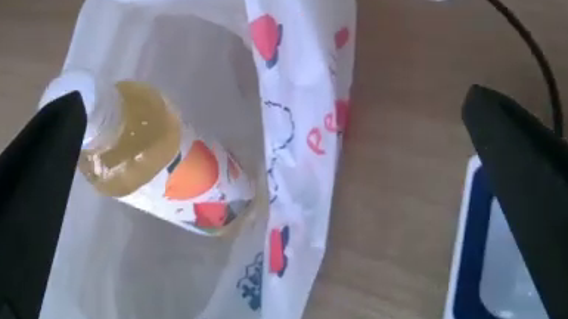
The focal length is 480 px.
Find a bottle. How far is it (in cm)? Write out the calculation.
Pixel: (139, 154)
Endpoints: (109, 195), (177, 112)
Size in pixels = √((177 − 109)² + (195 − 112)²) = 107 px
True size ≈ 6.0 cm
Depth = focal length × true size ÷ size in pixels = 480 × 6.0 ÷ 107 = 26.9 cm
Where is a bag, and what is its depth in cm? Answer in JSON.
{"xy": [279, 58], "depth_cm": 28.8}
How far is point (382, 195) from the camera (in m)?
0.336
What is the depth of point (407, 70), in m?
0.367
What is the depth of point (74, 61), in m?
0.341
